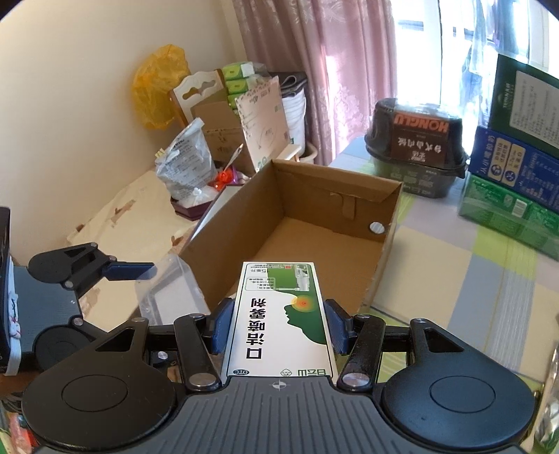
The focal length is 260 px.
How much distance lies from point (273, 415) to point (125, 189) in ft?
5.24

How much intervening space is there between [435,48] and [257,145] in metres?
1.14

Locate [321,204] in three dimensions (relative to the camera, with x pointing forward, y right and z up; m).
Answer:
(0.406, 0.070, 0.058)

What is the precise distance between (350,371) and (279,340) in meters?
0.04

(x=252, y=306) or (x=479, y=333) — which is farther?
(x=479, y=333)

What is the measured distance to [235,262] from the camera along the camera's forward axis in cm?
39.0

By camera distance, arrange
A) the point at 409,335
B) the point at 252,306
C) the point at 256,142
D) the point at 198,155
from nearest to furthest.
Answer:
the point at 409,335
the point at 252,306
the point at 198,155
the point at 256,142

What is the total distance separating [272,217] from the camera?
446mm

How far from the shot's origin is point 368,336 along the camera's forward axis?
79mm

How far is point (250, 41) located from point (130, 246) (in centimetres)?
146.2

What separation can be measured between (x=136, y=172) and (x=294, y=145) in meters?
0.94

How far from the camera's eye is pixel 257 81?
1113 millimetres

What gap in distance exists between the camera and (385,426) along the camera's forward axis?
4.1 centimetres

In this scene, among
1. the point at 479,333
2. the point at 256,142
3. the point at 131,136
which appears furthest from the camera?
the point at 131,136

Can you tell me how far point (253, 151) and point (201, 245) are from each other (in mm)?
866

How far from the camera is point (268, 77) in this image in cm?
114.6

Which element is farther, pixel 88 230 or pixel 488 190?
pixel 88 230

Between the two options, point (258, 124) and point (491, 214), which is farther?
point (258, 124)

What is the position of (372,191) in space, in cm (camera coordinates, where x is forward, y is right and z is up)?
(33.2, 12.8, 6.8)

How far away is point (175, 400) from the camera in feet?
0.16

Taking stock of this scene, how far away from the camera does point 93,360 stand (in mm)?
54

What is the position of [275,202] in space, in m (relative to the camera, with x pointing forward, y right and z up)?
(0.440, -0.004, 0.066)

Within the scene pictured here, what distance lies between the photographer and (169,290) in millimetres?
201
